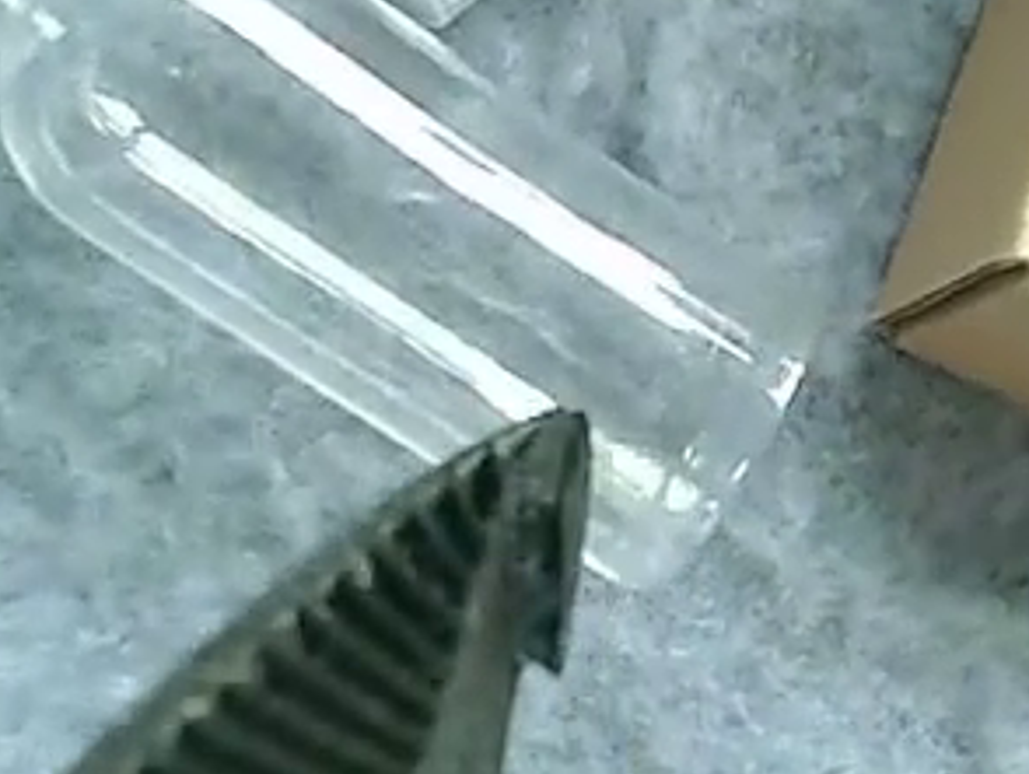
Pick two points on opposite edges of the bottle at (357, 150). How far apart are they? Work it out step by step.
True size ≈ 4.8 cm
Endpoints: (236, 333), (432, 39)
Apparent size = √((432 − 236)² + (333 − 39)²) = 353 px
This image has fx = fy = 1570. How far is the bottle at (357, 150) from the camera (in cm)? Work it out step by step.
Distance from the camera = focal length × true size ÷ apparent size = 1570 × 4.8 ÷ 353 = 21.3 cm
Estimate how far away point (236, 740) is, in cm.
8.8
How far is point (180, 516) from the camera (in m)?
0.19
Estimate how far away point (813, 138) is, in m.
0.23
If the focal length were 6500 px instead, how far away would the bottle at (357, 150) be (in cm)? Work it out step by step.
Distance from the camera = focal length × true size ÷ apparent size = 6500 × 4.8 ÷ 353 = 88.4 cm
